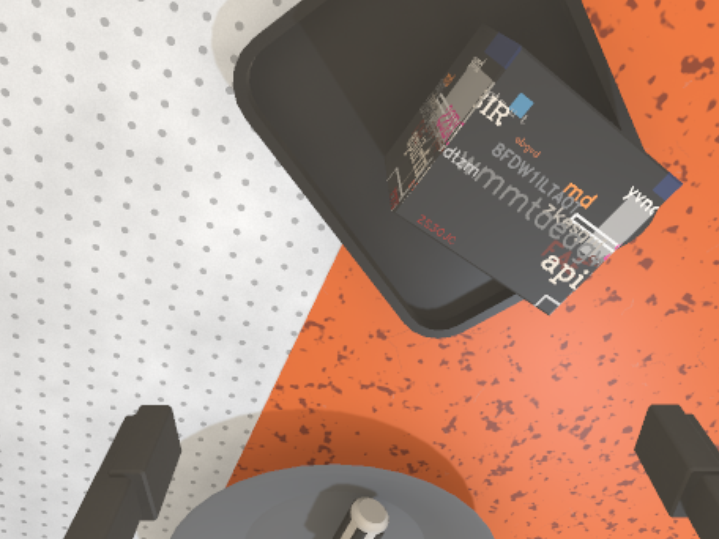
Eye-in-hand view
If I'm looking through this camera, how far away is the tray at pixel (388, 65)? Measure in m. 0.213 m
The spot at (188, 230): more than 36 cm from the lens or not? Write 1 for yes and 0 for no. 0
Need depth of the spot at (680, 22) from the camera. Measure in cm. 20.9 cm
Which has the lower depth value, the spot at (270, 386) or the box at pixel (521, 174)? the box at pixel (521, 174)
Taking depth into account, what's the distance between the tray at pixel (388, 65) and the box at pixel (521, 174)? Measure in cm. 7.1 cm
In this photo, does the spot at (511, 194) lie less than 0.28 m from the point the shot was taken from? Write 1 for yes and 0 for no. 1
